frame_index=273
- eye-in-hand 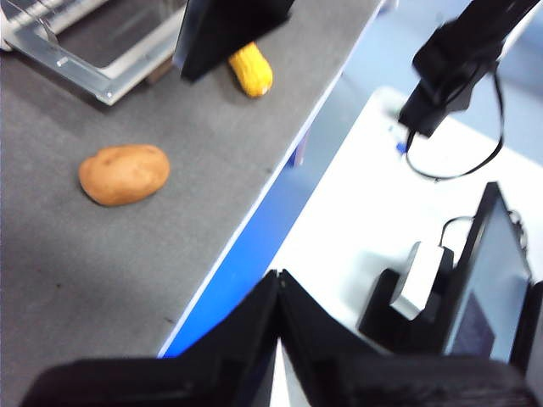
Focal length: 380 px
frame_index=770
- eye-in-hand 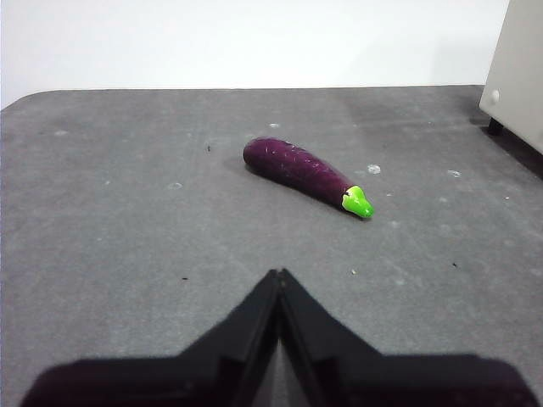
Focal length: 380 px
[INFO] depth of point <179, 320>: 27.0 cm
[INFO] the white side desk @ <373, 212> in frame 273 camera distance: 50.8 cm
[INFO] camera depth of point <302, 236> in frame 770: 35.2 cm
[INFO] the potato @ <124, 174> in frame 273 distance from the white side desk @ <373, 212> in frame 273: 30.9 cm
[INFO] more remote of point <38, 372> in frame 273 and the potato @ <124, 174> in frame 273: the potato @ <124, 174> in frame 273
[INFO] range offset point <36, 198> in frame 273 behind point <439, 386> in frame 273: 38.0 cm
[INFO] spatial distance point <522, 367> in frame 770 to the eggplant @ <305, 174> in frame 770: 24.0 cm
